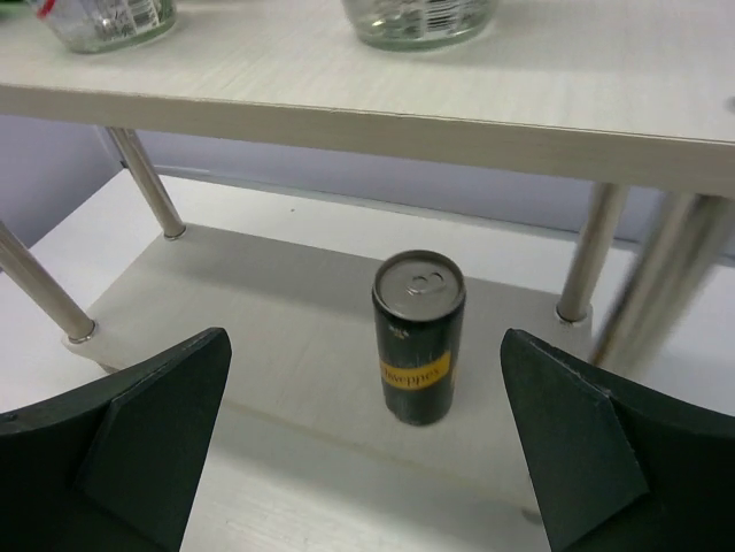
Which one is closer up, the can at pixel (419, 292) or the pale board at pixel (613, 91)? pale board
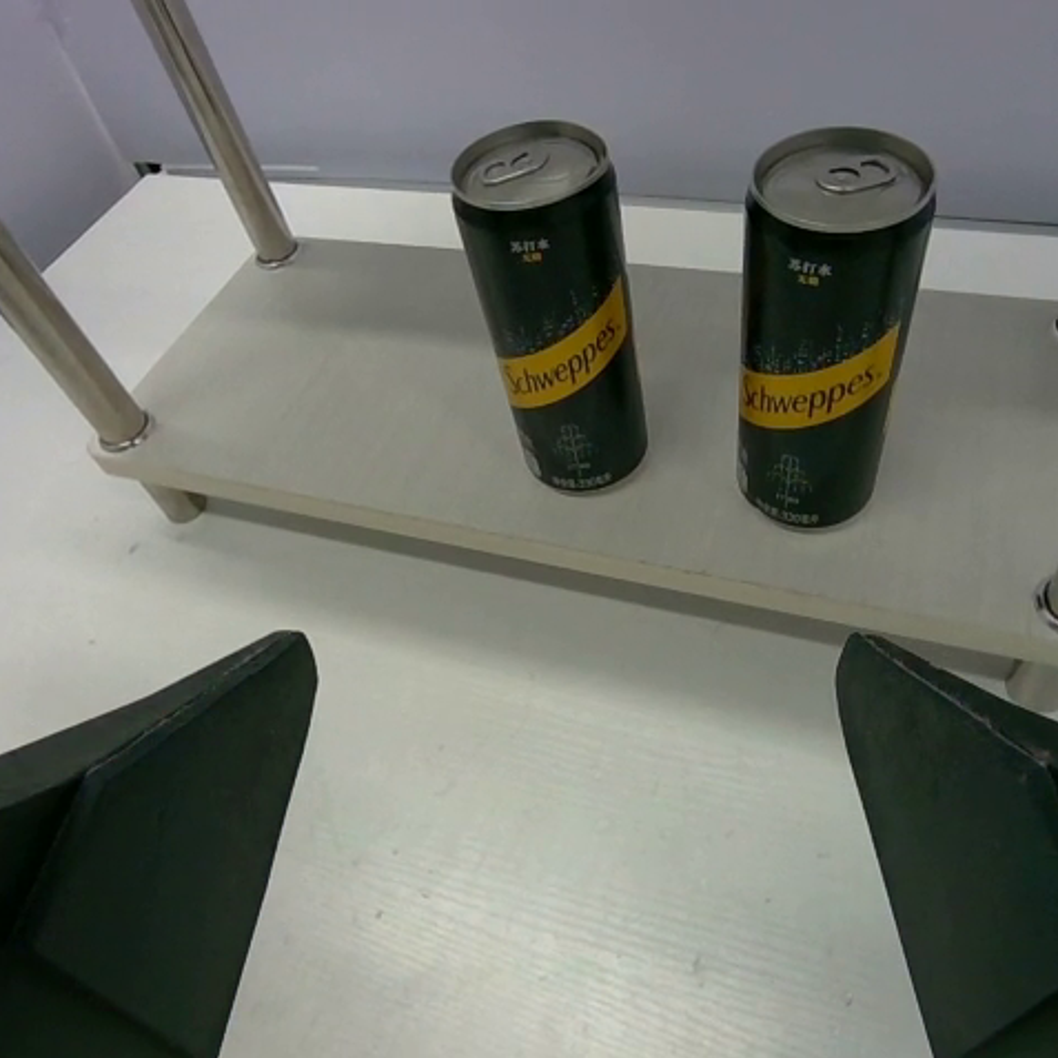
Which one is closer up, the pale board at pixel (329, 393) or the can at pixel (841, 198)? can
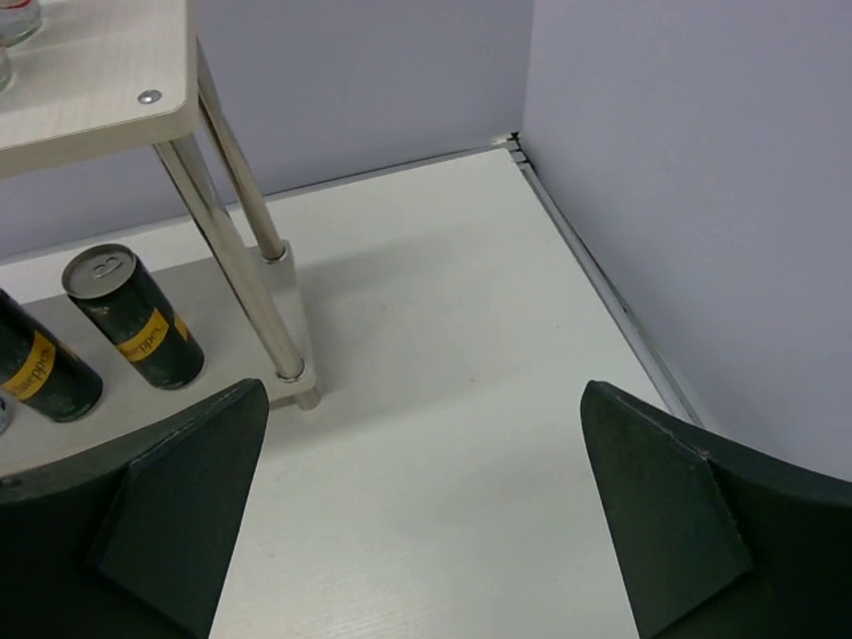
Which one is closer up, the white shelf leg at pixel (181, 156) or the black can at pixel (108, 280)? white shelf leg
